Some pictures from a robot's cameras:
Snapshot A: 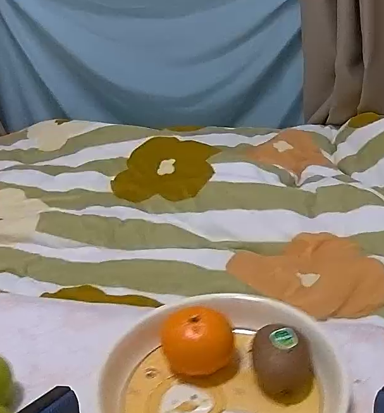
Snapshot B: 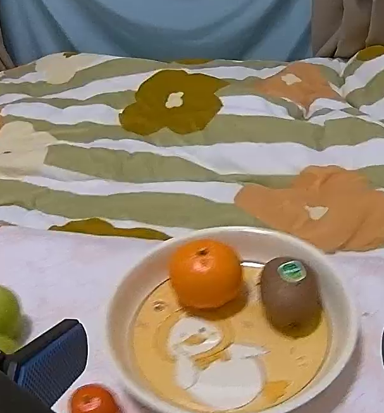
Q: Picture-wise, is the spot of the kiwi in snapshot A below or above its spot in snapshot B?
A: below
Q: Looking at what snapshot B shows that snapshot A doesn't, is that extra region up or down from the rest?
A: down
